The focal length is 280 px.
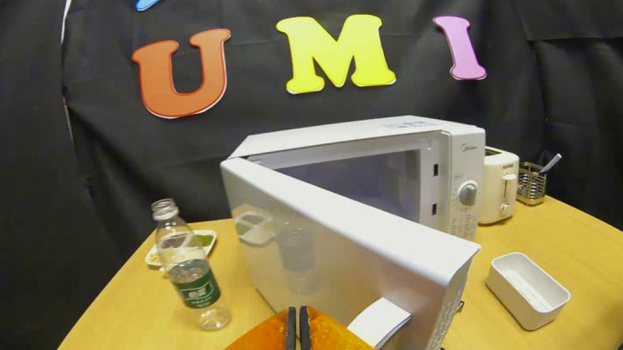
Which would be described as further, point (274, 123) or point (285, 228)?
point (274, 123)

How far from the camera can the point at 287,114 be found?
0.77 m

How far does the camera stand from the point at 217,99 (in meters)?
0.72

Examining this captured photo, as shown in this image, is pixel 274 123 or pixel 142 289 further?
pixel 274 123

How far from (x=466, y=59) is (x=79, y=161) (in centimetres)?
128.1

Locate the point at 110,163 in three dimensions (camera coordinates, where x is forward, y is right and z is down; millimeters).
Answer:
(674, -599, -47)

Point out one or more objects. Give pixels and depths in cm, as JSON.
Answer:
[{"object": "plastic bottle", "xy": [188, 276], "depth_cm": 29.1}]

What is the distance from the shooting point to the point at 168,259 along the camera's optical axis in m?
0.28

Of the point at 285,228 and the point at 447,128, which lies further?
the point at 447,128

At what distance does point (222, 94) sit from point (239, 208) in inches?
20.80

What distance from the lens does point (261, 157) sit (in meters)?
0.36

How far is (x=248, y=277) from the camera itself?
0.44 metres

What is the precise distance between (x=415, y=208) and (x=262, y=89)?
0.55 meters

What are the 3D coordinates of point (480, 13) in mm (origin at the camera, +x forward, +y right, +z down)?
(734, 639, -708)

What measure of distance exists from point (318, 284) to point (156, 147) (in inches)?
27.47

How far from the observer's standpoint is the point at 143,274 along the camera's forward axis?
448 millimetres

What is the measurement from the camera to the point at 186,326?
316mm

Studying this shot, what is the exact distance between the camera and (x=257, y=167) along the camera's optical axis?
301 millimetres
